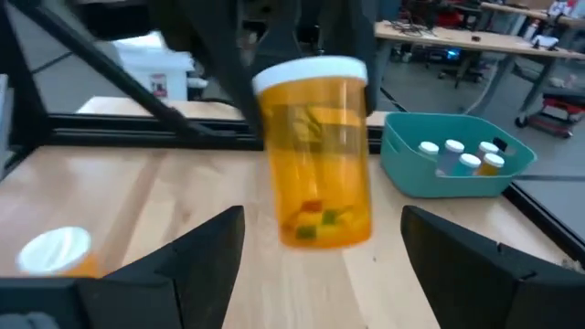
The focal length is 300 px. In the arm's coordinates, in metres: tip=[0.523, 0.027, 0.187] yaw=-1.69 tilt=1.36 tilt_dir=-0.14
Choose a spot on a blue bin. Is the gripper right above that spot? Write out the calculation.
Blue bin: at (411, 128)
Where the gripper would land: (322, 216)
Gap right in the picture ≈ 0.204 m
Gap up in the picture ≈ 0.377 m
Picture right, in the arm's axes = (cos(yaw), sin(yaw)) = (cos(-1.69), sin(-1.69)) = (-0.119, -0.993)
Picture up, in the arm's axes = (-sin(yaw), cos(yaw)) = (0.993, -0.119)
Move = gap right × picture right + gap up × picture up = 0.204 × (-0.119, -0.993) + 0.377 × (0.993, -0.119) = (0.350, -0.247) m
New position = tip + move = (0.523, 0.027) + (0.350, -0.247) = (0.873, -0.220) m
Distance to move = √(0.350² + (-0.247)²) = 0.428 m
Lined up (within 0.02 m)? 0.428 ≥ 0.02, so no
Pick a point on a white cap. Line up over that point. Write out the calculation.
White cap: at (56, 251)
Where the gripper would land: (322, 216)
Gap right in the picture ≈ -0.185 m
Gap up in the picture ≈ 0.074 m (measured parallel to the ground, though from here the point appears below the landing spot)
Picture right, in the arm's axes = (cos(yaw), sin(yaw)) = (cos(-1.69), sin(-1.69)) = (-0.119, -0.993)
Picture up, in the arm's axes = (-sin(yaw), cos(yaw)) = (0.993, -0.119)
Move = gap right × picture right + gap up × picture up = -0.185 × (-0.119, -0.993) + 0.074 × (0.993, -0.119) = (0.095, 0.175) m
New position = tip + move = (0.523, 0.027) + (0.095, 0.175) = (0.618, 0.202) m
Distance to move = √(0.095² + 0.175²) = 0.199 m
Lined up to begin with (within 0.02 m)? 0.199 ≥ 0.02, so no
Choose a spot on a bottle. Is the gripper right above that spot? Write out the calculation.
Bottle: at (492, 164)
Where the gripper would land: (322, 216)
Gap right in the picture ≈ 0.296 m
Gap up in the picture ≈ 0.284 m
Picture right, in the arm's axes = (cos(yaw), sin(yaw)) = (cos(-1.69), sin(-1.69)) = (-0.119, -0.993)
Picture up, in the arm's axes = (-sin(yaw), cos(yaw)) = (0.993, -0.119)
Move = gap right × picture right + gap up × picture up = 0.296 × (-0.119, -0.993) + 0.284 × (0.993, -0.119) = (0.247, -0.328) m
New position = tip + move = (0.523, 0.027) + (0.247, -0.328) = (0.770, -0.301) m
Distance to move = √(0.247² + (-0.328)²) = 0.411 m
Lined up (within 0.02 m)? 0.411 ≥ 0.02, so no
